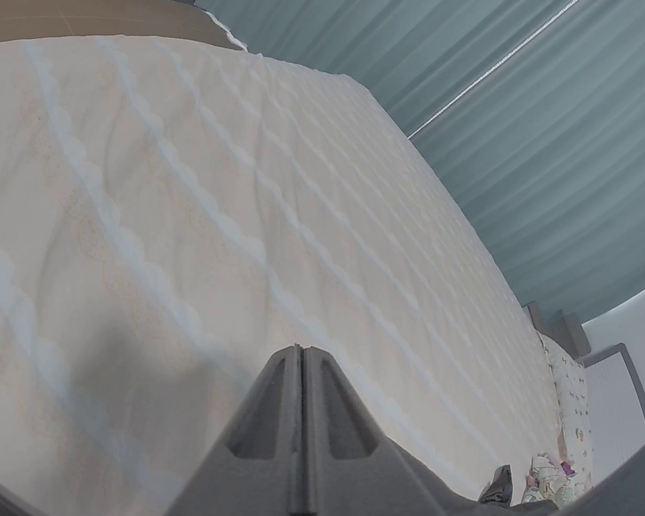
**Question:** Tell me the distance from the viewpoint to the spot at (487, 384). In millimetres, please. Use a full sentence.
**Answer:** The z-distance from the camera to the spot at (487, 384) is 455 millimetres.

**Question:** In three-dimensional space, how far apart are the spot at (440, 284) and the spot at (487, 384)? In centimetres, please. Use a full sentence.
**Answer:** The distance separating the spot at (440, 284) and the spot at (487, 384) is roughly 21.5 centimetres.

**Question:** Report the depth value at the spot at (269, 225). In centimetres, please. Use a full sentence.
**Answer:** The spot at (269, 225) has a depth from the camera of 24.6 centimetres.

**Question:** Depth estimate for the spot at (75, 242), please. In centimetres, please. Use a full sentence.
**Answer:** From where the picture was taken, the spot at (75, 242) is about 12.2 centimetres away.

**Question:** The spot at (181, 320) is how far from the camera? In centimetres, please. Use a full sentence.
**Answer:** From the viewpoint of this photo, the spot at (181, 320) is 15.5 centimetres away.

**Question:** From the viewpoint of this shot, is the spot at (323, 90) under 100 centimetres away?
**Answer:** yes

